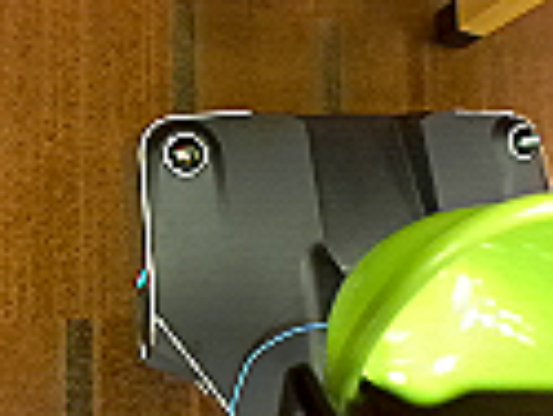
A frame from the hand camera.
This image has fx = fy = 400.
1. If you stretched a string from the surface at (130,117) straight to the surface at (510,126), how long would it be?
Roughly 66.1 centimetres in a straight line.
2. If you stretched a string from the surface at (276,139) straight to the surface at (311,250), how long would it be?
Roughly 15.6 centimetres in a straight line.
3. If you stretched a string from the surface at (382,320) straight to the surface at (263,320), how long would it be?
Roughly 38.1 centimetres in a straight line.
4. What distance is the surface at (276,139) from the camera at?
Depth: 54.7 centimetres.
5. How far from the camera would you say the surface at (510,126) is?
It's 67.5 centimetres away.
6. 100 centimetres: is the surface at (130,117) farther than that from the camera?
no
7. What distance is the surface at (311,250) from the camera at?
I'd say 52.6 centimetres.
